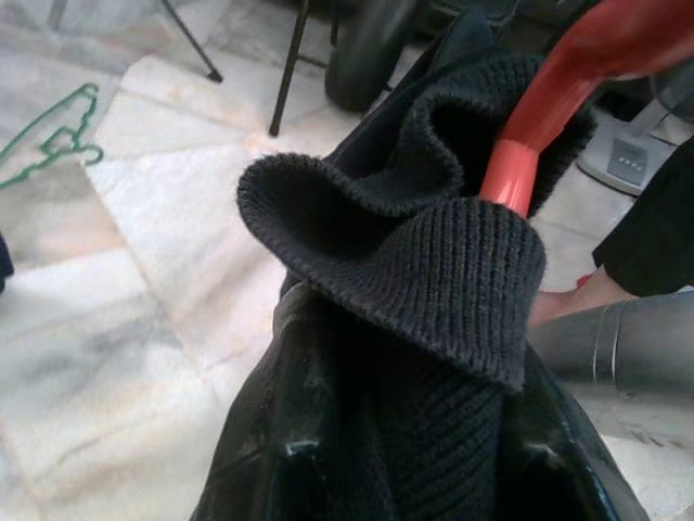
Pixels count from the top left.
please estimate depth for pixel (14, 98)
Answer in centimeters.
Estimated at 99.6 centimeters.
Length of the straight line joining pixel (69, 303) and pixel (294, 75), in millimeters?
Best guess: 801 millimeters.
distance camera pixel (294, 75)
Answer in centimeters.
About 120.6 centimeters.
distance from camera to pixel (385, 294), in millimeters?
I'd estimate 60 millimeters.
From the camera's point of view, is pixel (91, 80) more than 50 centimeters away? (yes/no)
Yes.
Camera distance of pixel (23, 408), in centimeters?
Looks like 69.3 centimeters.
